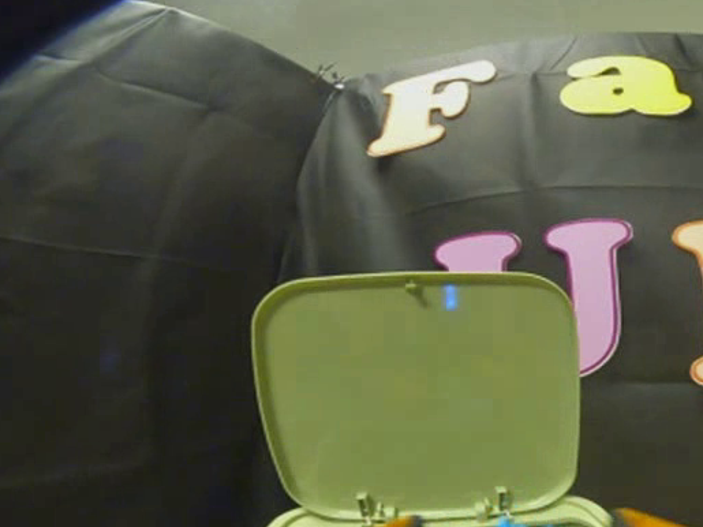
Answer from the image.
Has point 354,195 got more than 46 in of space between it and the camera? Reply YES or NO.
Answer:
NO
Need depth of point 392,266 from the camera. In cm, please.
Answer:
Somewhere near 75.9 cm.
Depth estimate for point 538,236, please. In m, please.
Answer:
Estimated at 0.593 m.
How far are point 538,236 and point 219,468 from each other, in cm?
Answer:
Roughly 67.4 cm.
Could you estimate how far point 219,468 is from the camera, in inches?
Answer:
It's roughly 25.3 in from the lens.
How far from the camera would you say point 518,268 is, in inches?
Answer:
It's roughly 23.9 in from the lens.
